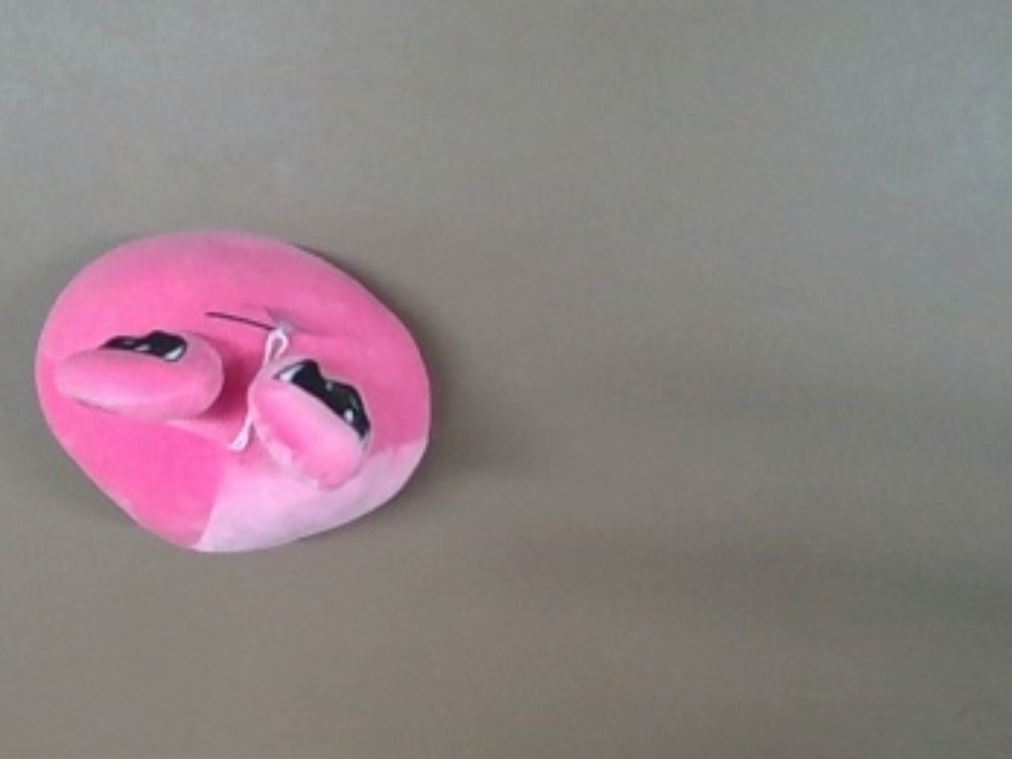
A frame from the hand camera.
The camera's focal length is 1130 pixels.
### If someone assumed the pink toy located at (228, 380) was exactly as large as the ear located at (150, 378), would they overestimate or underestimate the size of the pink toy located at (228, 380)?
underestimate

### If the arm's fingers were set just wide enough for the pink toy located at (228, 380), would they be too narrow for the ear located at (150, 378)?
no

